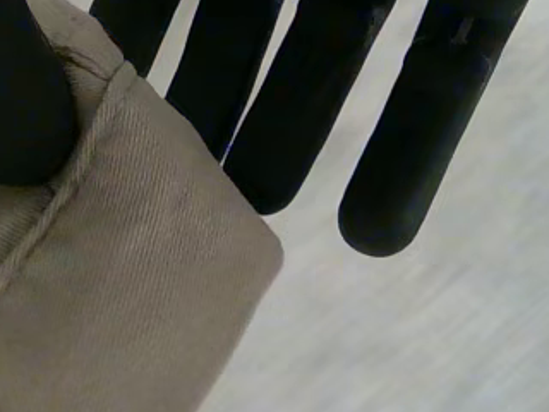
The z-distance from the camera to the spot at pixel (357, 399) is 53.4cm.
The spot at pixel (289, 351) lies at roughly 54.5cm from the camera.
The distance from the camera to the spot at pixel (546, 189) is 54.0cm.
